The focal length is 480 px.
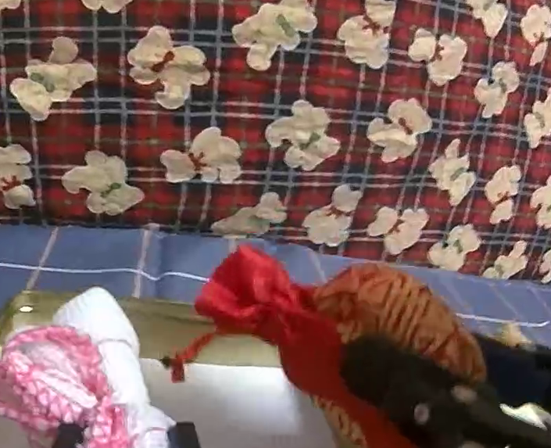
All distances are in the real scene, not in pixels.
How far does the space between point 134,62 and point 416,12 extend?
0.283 m

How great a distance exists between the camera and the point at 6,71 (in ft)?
1.187

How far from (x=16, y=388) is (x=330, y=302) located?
0.337ft

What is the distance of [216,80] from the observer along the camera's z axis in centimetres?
41.9

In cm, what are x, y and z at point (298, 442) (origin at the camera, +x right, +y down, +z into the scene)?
(1.7, 11.7, 24.3)

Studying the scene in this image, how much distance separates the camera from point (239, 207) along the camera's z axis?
1.590 ft

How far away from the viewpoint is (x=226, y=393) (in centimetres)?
26.6

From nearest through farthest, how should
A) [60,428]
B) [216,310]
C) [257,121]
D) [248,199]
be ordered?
1. [60,428]
2. [216,310]
3. [257,121]
4. [248,199]

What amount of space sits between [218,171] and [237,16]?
0.151 m

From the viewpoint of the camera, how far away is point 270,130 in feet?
1.491

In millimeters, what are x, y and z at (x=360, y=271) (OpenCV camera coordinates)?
(29, 15, 162)

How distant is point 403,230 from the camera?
556 millimetres

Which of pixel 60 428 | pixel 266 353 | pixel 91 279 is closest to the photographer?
pixel 60 428

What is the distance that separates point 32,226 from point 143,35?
8.63 inches

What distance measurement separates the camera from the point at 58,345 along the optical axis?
0.114 m

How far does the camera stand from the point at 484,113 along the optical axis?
51.6cm

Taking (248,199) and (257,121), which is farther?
(248,199)

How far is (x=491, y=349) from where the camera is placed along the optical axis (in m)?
0.144

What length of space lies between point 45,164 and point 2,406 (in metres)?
0.356

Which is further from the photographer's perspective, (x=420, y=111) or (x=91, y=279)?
(x=420, y=111)

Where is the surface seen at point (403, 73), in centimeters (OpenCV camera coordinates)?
(13.9, -15.4, 46.6)

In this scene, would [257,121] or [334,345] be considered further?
[257,121]

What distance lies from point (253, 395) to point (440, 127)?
0.372 metres
